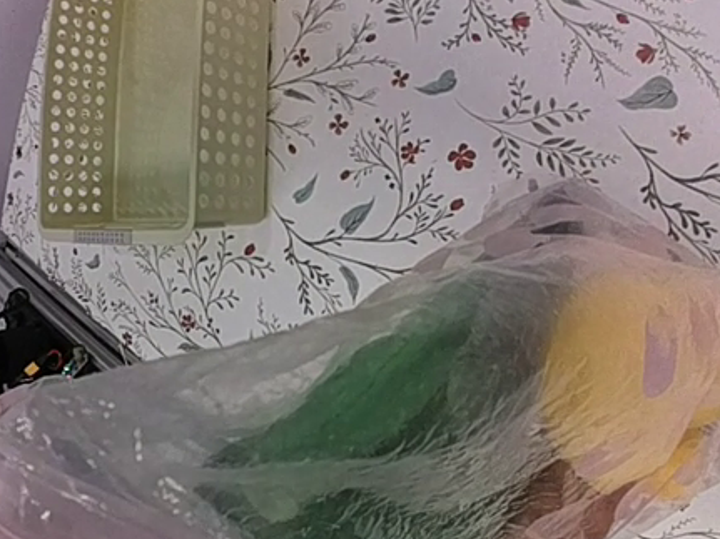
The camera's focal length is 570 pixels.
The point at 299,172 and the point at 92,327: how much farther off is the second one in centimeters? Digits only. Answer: 14.7
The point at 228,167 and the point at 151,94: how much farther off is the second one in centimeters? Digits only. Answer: 10.3
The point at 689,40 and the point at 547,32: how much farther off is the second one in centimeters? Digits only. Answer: 4.1
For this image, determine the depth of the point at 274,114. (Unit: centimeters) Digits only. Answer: 41.2
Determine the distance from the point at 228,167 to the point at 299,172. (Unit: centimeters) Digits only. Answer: 5.4
